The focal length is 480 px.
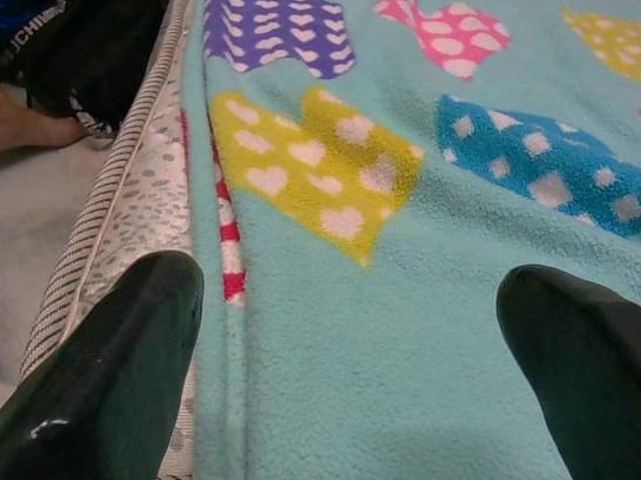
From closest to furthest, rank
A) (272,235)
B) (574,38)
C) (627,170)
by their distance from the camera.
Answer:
1. (272,235)
2. (627,170)
3. (574,38)

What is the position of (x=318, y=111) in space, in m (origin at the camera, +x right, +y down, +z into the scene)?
(-0.001, -0.072, 0.273)

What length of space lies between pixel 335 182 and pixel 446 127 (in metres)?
0.083

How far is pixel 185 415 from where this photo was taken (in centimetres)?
16.1

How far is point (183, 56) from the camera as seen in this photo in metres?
0.323

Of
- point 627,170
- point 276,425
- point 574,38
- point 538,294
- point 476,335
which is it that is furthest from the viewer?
point 574,38

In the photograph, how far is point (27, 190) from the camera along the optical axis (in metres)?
0.838

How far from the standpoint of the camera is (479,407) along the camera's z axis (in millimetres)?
164

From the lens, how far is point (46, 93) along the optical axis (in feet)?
3.054

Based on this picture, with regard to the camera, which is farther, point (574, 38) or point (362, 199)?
point (574, 38)

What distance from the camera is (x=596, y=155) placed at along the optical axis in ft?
0.813

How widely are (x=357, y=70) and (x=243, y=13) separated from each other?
0.391 ft

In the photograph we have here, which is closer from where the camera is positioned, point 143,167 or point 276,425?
point 276,425

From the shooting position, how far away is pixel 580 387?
0.075 metres

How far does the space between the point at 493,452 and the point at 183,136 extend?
0.213m

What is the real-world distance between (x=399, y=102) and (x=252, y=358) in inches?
7.84

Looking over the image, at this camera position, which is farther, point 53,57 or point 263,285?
point 53,57

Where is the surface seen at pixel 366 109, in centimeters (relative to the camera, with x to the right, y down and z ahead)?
(2.8, -7.9, 29.4)

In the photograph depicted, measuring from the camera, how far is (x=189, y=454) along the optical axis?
151mm

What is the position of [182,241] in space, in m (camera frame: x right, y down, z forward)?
(-0.061, 0.001, 0.214)

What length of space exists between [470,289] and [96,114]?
90.7 cm

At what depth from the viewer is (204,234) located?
0.694 ft

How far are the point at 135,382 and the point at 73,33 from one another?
106.1 cm
